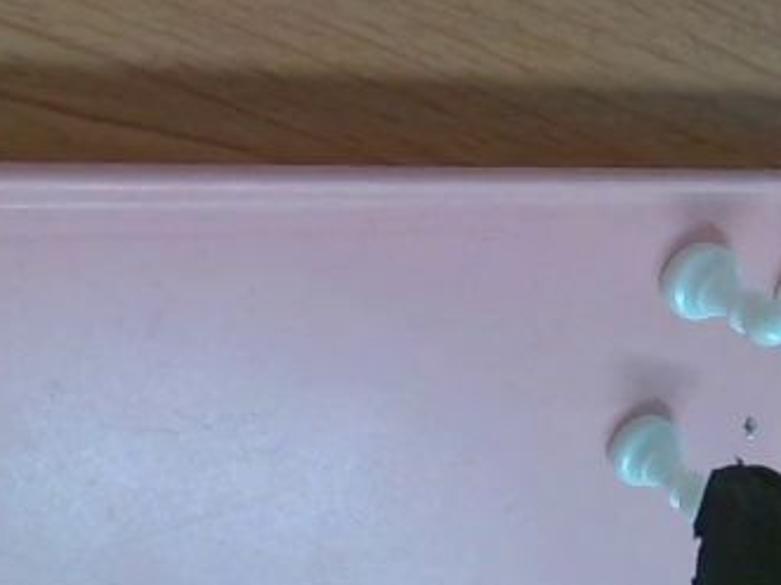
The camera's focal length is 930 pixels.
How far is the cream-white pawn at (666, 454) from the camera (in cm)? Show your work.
True span ≈ 1.2 cm
Edges: (649, 485), (678, 434)
Span in the image = sqrt((678 - 649)^2 + (485 - 434)^2) = 59 px
Depth = focal length * true span / span in the image = 930 * 1.2 / 59 = 18.9 cm
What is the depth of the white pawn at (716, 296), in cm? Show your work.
True span ≈ 2.3 cm
Edges: (677, 254), (762, 346)
Span in the image = sqrt((762 - 677)^2 + (346 - 254)^2) = 125 px
Depth = focal length * true span / span in the image = 930 * 2.3 / 125 = 17.1 cm
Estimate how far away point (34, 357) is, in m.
0.152
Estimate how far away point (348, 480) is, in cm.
17.9
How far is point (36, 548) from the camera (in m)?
0.165
